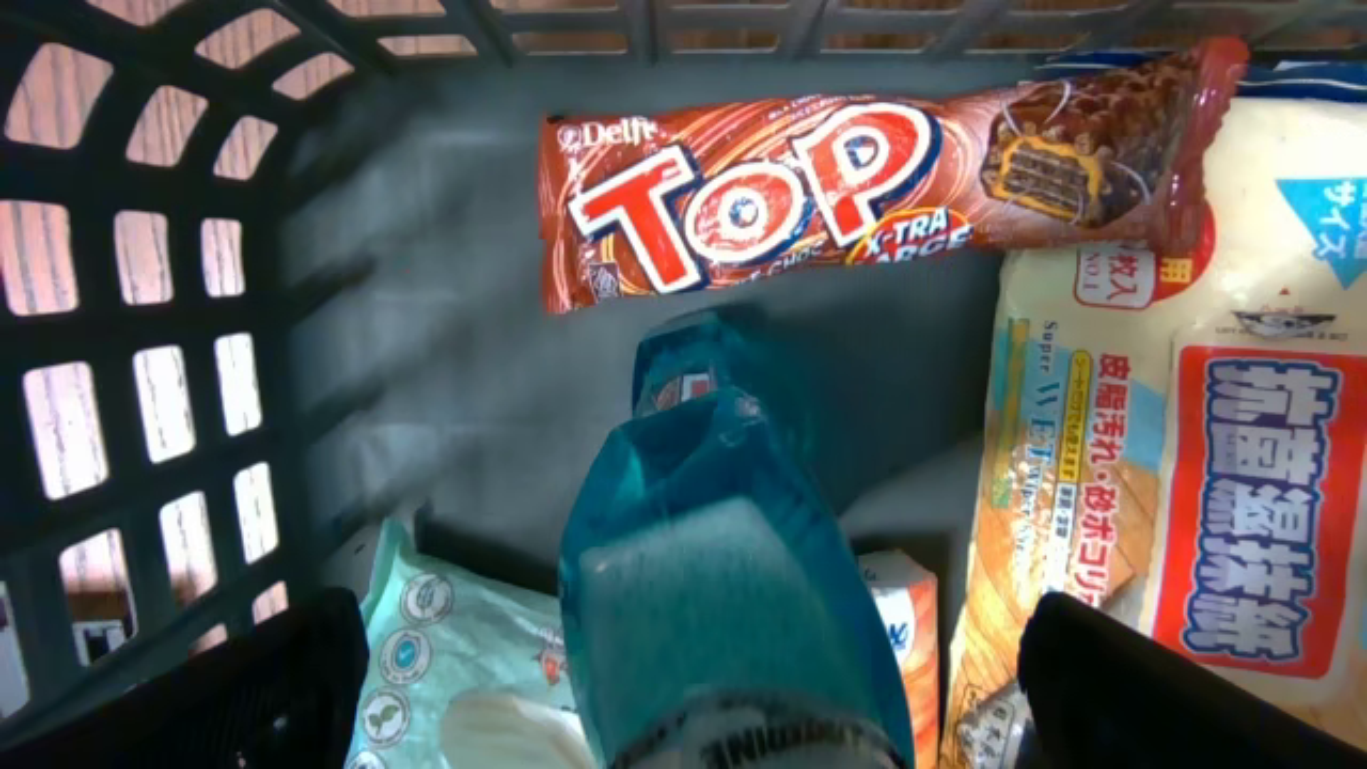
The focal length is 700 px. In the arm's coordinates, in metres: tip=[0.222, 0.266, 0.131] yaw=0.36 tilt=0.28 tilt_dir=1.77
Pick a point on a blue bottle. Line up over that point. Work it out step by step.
Blue bottle: at (716, 535)
Going straight down, the gripper lands at: (668, 430)
Gap right in the picture ≈ 0.003 m
Gap up in the picture ≈ 0.022 m, after correcting for the viewing angle (in raw pixels, the point is below the landing spot)
Picture right, in the arm's axes = (cos(yaw), sin(yaw)) = (cos(0.36), sin(0.36)) = (0.936, 0.352)
Picture up, in the arm's axes = (-sin(yaw), cos(yaw)) = (-0.352, 0.936)
Move = gap right × picture right + gap up × picture up = 0.003 × (0.936, 0.352) + 0.022 × (-0.352, 0.936) = (-0.005, 0.022) m
Goal = tip + move = (0.222, 0.266) + (-0.005, 0.022) = (0.217, 0.288) m
Distance to move = √((-0.005)² + 0.022²) = 0.023 m
Lined up before the move (within 0.02 m)? 0.023 ≥ 0.02, so no
